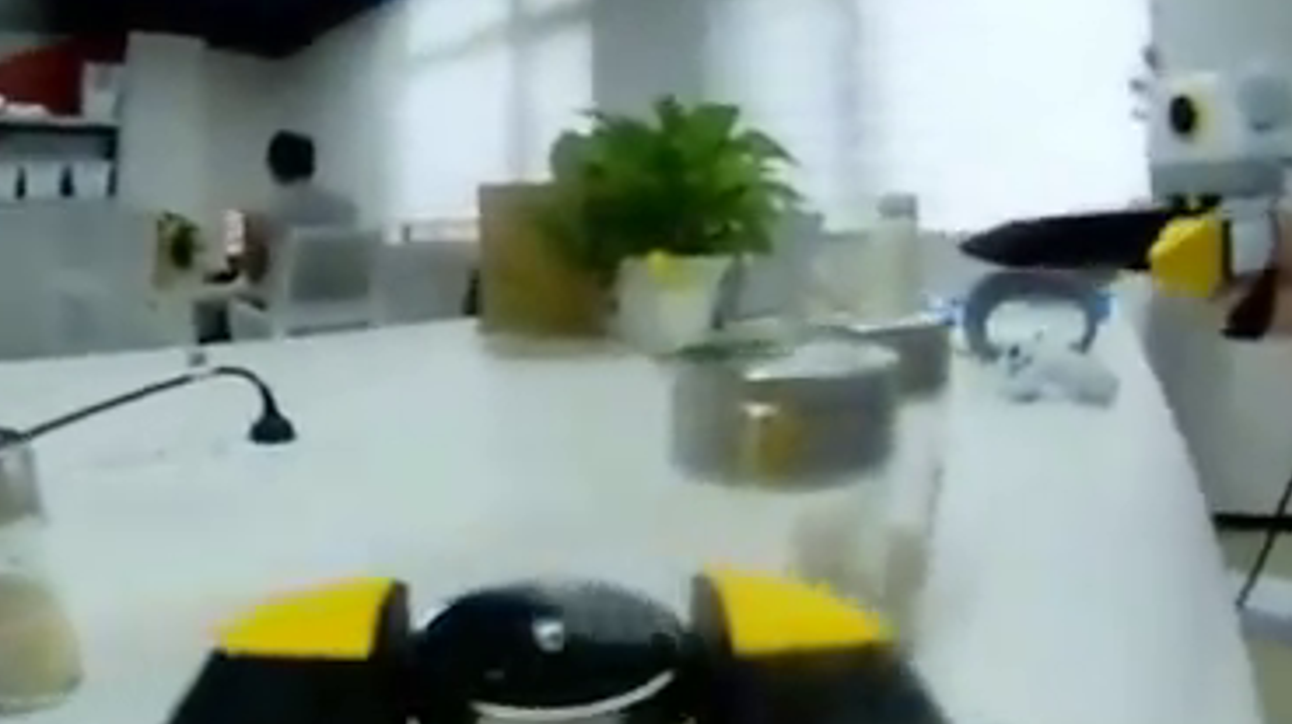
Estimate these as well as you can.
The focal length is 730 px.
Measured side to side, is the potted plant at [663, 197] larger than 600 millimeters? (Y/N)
N
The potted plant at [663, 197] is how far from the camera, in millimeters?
1019
